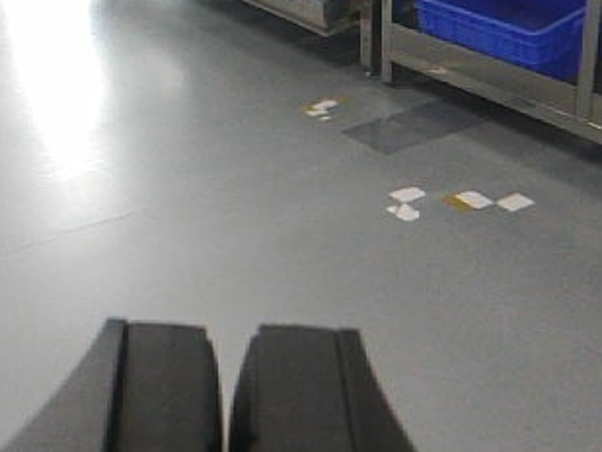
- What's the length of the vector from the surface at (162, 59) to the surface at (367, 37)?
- 0.60 m
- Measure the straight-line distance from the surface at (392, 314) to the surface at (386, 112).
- 0.80 m
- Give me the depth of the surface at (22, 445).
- 0.09 m
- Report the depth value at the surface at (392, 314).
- 1.66 m
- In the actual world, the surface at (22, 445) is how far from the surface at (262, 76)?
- 2.49 m
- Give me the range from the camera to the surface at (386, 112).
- 2.34 m
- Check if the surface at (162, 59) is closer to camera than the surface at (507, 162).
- no
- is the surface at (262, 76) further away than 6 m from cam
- no
